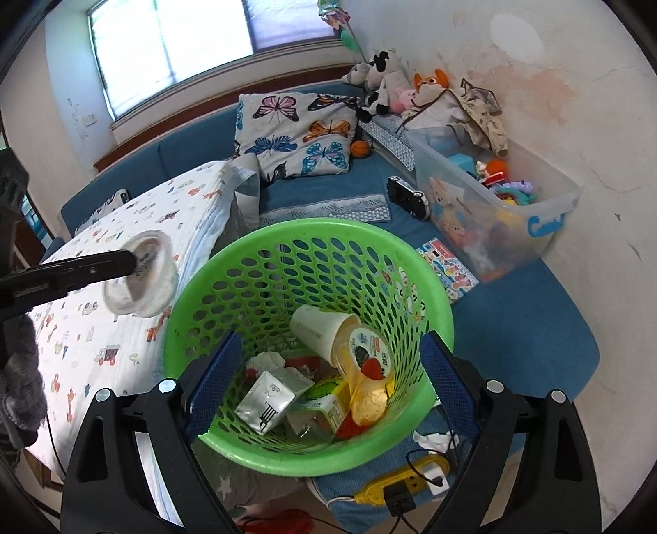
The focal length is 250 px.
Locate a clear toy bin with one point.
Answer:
(492,206)

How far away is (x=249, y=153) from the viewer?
3.461 feet

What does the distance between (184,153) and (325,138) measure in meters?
0.76

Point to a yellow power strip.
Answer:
(402, 481)

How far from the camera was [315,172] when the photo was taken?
1.01 metres

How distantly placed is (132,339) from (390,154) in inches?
40.07

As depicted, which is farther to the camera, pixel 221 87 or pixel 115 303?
pixel 221 87

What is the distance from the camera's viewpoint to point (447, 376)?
82 mm

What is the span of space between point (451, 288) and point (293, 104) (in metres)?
1.03

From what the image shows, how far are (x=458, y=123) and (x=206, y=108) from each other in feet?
4.57

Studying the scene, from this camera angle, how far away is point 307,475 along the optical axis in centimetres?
11.9

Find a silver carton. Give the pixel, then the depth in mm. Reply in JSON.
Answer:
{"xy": [267, 399], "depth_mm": 225}

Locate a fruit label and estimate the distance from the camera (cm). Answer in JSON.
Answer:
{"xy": [365, 362], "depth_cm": 29.0}

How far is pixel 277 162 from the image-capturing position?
1.03 meters

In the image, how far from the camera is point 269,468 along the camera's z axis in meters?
0.12

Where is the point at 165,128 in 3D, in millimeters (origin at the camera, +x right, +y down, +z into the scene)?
(-1058, -872, 1194)

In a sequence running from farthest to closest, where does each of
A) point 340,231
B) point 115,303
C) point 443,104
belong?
point 443,104 → point 340,231 → point 115,303

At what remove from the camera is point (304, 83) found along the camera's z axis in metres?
1.23

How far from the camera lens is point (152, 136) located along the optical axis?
119.2 centimetres

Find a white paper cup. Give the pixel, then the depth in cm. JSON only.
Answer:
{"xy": [316, 329], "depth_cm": 32.0}

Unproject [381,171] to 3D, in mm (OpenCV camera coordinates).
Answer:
(207, -379, 971)

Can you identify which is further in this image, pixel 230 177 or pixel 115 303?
pixel 230 177
